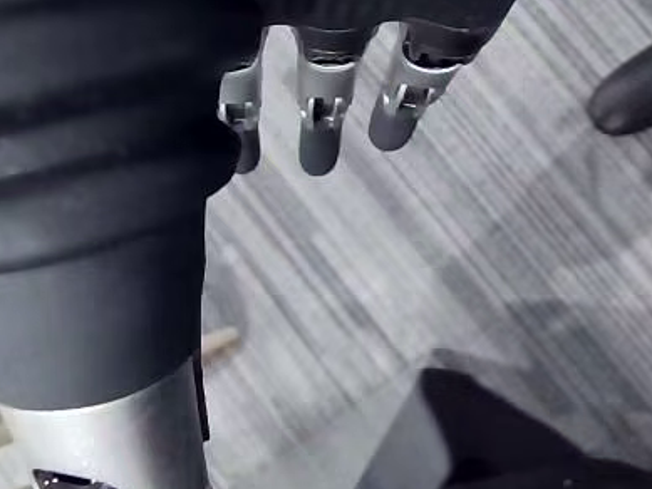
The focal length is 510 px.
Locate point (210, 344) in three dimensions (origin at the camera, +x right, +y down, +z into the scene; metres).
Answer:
(-0.172, 0.148, 0.734)

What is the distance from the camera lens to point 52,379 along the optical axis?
0.179 ft

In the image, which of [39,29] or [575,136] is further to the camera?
[575,136]

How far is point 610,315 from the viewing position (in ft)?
2.03

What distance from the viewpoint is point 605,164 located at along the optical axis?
603mm

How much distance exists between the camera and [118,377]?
0.06 metres

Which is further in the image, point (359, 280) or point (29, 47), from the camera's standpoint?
point (359, 280)

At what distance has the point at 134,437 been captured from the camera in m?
0.06

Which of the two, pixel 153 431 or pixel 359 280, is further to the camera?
pixel 359 280

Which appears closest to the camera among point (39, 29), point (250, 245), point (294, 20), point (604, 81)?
point (39, 29)

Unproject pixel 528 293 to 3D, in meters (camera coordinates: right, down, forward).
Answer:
(0.232, 0.060, 0.639)

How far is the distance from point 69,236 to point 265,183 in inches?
26.35

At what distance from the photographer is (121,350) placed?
0.187 ft

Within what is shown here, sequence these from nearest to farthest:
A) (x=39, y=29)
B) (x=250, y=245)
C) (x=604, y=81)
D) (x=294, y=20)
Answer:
(x=39, y=29) < (x=294, y=20) < (x=604, y=81) < (x=250, y=245)

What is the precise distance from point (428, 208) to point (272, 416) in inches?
15.18

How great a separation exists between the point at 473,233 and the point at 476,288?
6.7cm

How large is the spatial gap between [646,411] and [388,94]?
0.61 meters

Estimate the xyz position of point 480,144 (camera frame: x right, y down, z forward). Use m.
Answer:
(0.172, -0.112, 0.634)

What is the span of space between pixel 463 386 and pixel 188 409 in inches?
23.29

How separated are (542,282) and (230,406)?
0.48 m

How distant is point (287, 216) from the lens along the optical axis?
709 millimetres

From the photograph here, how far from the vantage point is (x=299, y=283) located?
2.354 feet

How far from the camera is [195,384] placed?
71 mm
